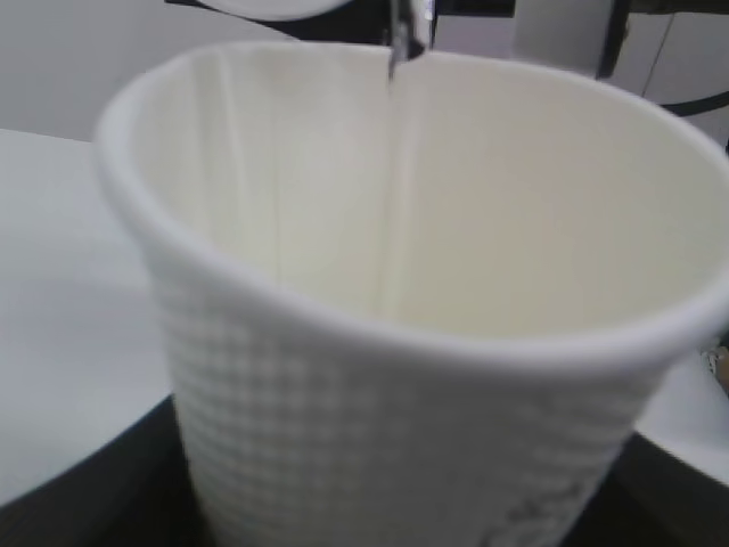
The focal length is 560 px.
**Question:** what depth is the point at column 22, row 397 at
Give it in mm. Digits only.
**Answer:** 247

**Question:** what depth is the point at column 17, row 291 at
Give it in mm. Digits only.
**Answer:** 311

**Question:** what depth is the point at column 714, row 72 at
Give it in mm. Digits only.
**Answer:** 840

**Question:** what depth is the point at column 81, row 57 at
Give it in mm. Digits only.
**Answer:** 573

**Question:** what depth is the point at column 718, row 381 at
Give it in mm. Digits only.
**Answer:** 335

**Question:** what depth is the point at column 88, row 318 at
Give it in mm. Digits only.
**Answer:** 298

